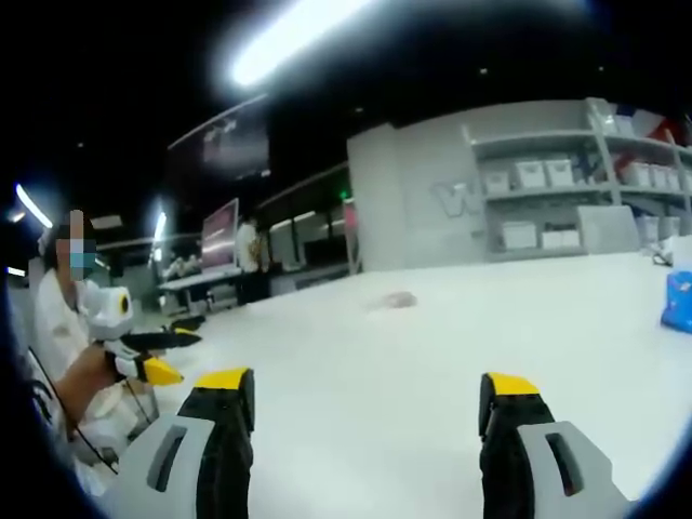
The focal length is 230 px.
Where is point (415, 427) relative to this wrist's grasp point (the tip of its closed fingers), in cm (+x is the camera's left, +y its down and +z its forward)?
(-3.1, 6.6, 1.1)

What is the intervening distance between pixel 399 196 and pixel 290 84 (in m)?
1.985

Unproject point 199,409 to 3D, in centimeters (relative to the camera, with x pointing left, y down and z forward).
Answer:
(6.3, 5.6, 6.0)

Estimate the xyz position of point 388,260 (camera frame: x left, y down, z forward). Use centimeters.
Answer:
(-37.8, -8.8, 298.1)

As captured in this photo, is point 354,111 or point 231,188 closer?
point 231,188

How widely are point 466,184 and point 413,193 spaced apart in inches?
27.04

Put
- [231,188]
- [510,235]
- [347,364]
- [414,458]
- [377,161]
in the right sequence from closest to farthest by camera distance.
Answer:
[414,458]
[347,364]
[231,188]
[510,235]
[377,161]

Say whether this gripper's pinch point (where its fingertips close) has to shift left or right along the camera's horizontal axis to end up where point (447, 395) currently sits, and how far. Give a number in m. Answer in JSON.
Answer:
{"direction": "right", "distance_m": 0.067}

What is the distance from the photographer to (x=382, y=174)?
2939 mm

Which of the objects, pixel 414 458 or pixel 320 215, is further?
pixel 320 215

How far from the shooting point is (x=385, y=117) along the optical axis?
2.830 m

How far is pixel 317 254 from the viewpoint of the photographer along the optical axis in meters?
3.683

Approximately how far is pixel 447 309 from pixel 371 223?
2709 millimetres

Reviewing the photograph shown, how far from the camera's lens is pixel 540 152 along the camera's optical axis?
1.646 meters

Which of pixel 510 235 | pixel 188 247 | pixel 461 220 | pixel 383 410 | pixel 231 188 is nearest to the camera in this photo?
pixel 383 410

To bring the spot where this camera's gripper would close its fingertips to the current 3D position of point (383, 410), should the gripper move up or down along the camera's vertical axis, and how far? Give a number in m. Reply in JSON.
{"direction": "down", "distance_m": 0.068}

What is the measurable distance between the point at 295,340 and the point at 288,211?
4.176m

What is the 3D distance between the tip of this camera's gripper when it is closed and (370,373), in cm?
12.8

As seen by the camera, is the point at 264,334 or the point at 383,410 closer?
the point at 383,410

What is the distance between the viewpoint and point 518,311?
0.325 m

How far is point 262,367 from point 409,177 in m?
2.896

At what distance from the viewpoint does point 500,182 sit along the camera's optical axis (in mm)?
1631

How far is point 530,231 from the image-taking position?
179.0cm

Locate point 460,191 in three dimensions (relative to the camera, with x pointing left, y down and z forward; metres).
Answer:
(-1.190, -0.888, 2.438)

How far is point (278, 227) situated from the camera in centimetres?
432.7

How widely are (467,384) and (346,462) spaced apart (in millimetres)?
132

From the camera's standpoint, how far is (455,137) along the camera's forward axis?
2.353m
